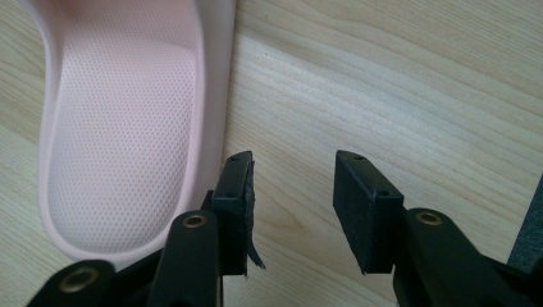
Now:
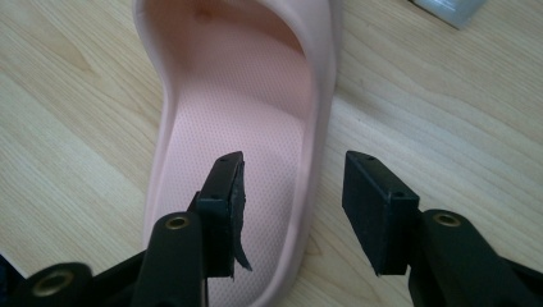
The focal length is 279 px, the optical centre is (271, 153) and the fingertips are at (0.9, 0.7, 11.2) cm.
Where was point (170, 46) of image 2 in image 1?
out of view
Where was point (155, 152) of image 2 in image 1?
[43, 115]
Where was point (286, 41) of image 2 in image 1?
out of view
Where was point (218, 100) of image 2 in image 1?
[109, 45]
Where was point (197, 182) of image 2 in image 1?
[89, 140]
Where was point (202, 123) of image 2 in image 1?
[93, 71]
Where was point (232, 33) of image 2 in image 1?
out of view
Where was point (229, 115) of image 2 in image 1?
[122, 58]
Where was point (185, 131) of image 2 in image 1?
[74, 82]
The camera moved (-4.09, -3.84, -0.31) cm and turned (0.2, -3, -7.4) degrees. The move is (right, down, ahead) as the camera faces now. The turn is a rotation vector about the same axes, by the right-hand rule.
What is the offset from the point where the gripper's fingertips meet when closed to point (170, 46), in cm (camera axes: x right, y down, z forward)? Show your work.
In image 1: out of view, so can't triangulate
Depth ≈ 14.1 cm
Right of the camera = (x − centre x) × depth ÷ focal length = (170 − 271) × 14.1 ÷ 279 = -5.1 cm
Down from the camera = (y − centre y) × depth ÷ focal length = (46 − 153) × 14.1 ÷ 279 = -5.4 cm
Offset = (right, down, depth) − fingertips = (-5.1, -5.4, 14.1) − (0.9, 0.7, 11.2) = (-6.0, -6.1, 2.9) cm
Between the fingers? no
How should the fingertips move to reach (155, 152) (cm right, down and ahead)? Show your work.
In image 1: (43, 115)
Lens distortion: small
Corrected for the turn = (43, 115) rotated by (-0.2, 3, 7.4) degrees = (73, 90)
Disparity in x = 73 − 155 = -82 px
Pixels from centre = 73 − 271 = -198 px
Depth = (focal length × move right − pixels from centre × move ahead) ÷ disparity = (279 × (-4.09) − (-198) × (-0.31)) ÷ (-82) = (-1141.11 − 61.38) ÷ (-82) = -1202.49 ÷ (-82) = 14.7 cm
Right of the camera = (x − centre x) × depth ÷ focal length = (155 − 271) × 14.7 ÷ 279 = -6.1 cm
Down from the camera = (y − centre y) × depth ÷ focal length = (152 − 153) × 14.7 ÷ 279 = -0.1 cm
Offset = (right, down, depth) − fingertips = (-6.1, -0.1, 14.7) − (0.9, 0.7, 11.2) = (-7.0, -0.8, 3.5) cm
Between the fingers? no
